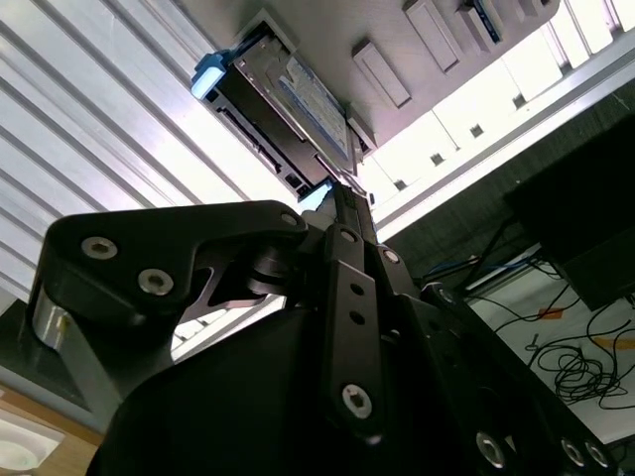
**Question:** What's the depth to the spot at x=232, y=62? A rough figure will do. Spell it out.
**Answer:** seventeen centimetres

**Question:** Tell me the distance from the viewpoint to the spot at x=121, y=325. A rough figure will do. Spell it out.
**Answer:** seven centimetres

**Question:** Looking at this photo, what's the depth of the spot at x=368, y=366? A rough figure will do. Spell it out.
**Answer:** seven centimetres

**Question:** Which of the spot at x=203, y=376 or the spot at x=588, y=355 is the shorter distance from the camera?
**Answer:** the spot at x=203, y=376

**Question:** How far back from the lens is the spot at x=94, y=130? A rough figure will do. Spell it out.
**Answer:** thirty-four centimetres

**Question:** What is the distance between the camera and the spot at x=196, y=173? A rough figure will do. Spell it out.
**Answer:** thirty-six centimetres

**Question:** How far is the spot at x=94, y=130 to the spot at x=368, y=366? A rough figure will do. Spell it out.
**Answer:** thirty-five centimetres

**Question:** I'm wondering how far the spot at x=232, y=62 is from the spot at x=588, y=355. A rough figure will do. Spell it out.
**Answer:** one hundred seventy centimetres

